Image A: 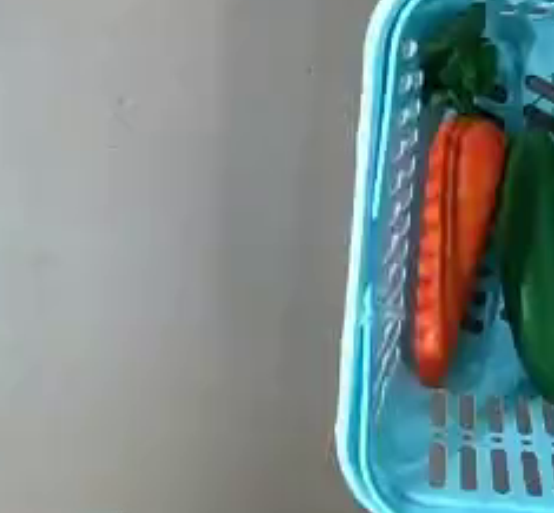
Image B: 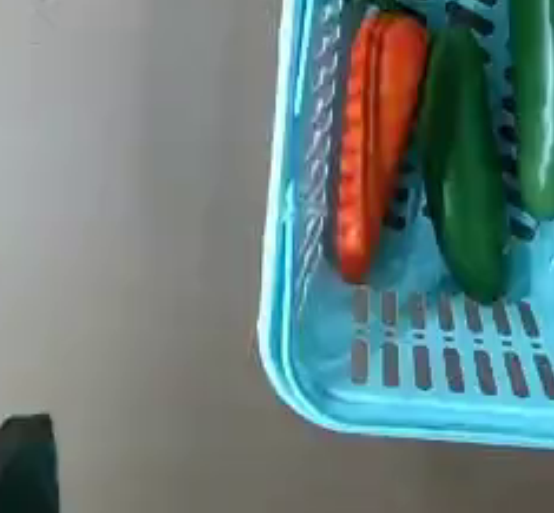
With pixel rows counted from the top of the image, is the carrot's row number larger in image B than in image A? no
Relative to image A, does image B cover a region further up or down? down
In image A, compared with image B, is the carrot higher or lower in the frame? lower
